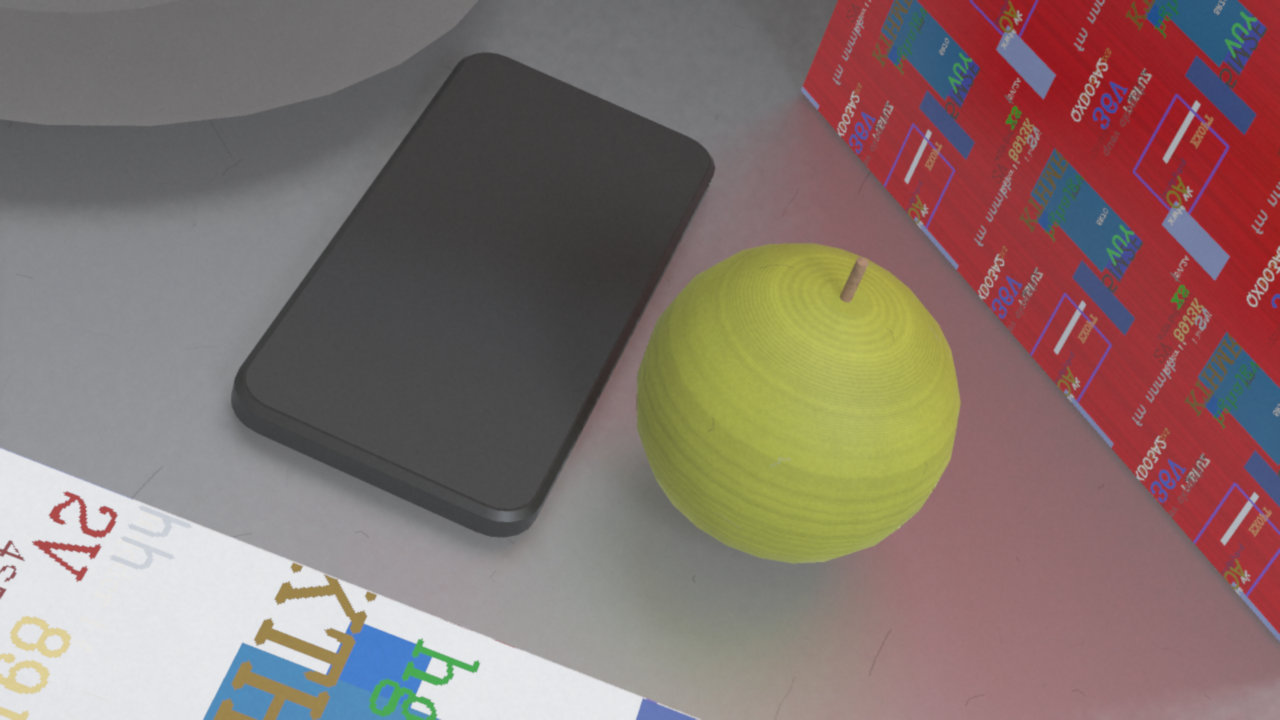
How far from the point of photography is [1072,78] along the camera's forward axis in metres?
0.523

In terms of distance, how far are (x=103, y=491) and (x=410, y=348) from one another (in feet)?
0.790

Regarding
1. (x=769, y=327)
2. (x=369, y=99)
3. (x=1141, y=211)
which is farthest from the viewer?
(x=369, y=99)

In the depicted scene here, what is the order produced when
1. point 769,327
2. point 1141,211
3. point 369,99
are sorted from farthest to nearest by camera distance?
point 369,99, point 1141,211, point 769,327

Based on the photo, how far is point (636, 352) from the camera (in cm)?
52.0

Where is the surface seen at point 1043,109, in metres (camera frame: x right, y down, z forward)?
(0.093, -0.058, 0.533)

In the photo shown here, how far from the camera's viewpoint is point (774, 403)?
44.5cm

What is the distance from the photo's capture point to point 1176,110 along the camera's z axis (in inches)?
19.68

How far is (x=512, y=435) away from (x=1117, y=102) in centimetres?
15.5

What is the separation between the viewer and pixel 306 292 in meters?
0.493

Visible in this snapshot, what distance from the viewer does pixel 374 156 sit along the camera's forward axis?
54.2 cm

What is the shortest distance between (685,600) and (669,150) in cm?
13.3

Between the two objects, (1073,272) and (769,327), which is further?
(1073,272)

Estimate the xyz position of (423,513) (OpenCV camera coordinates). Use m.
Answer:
(-0.044, 0.031, 0.470)

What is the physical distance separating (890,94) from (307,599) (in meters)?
0.355

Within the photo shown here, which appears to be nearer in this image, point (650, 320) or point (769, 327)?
point (769, 327)

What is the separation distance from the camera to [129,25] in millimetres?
540

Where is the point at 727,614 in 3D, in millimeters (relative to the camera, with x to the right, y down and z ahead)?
(18, 52, 473)

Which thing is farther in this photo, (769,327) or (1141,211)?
(1141,211)

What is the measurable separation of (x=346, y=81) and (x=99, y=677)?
0.315 metres

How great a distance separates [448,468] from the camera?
0.469 m

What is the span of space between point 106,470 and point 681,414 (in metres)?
0.114

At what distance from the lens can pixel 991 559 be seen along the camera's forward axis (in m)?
0.505
